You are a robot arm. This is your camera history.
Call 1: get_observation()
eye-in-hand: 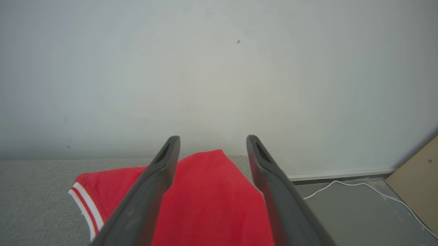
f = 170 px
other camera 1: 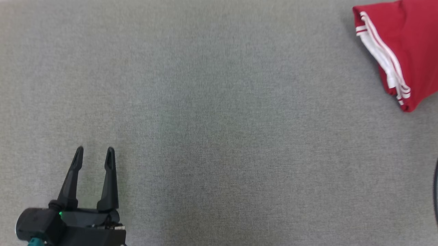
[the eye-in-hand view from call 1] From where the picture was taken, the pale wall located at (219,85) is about 15.6 inches away.
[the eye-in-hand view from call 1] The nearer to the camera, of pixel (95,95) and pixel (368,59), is pixel (95,95).
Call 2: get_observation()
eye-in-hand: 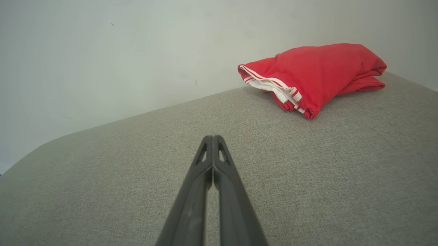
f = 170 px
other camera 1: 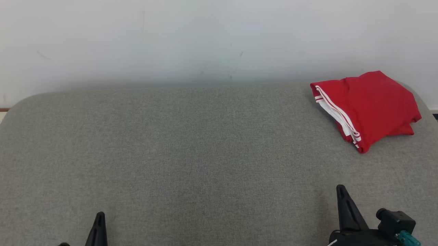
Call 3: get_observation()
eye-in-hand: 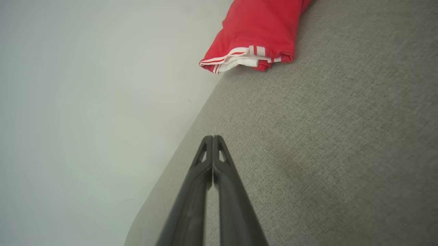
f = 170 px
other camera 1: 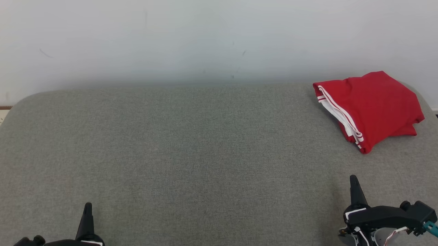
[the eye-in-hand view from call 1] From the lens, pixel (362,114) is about 20.6 inches away.
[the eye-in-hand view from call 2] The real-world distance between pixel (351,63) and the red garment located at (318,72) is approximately 2.3 inches.
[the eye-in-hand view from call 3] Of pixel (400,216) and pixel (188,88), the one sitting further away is pixel (188,88).
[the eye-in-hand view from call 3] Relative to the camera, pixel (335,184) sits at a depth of 5.1 inches.
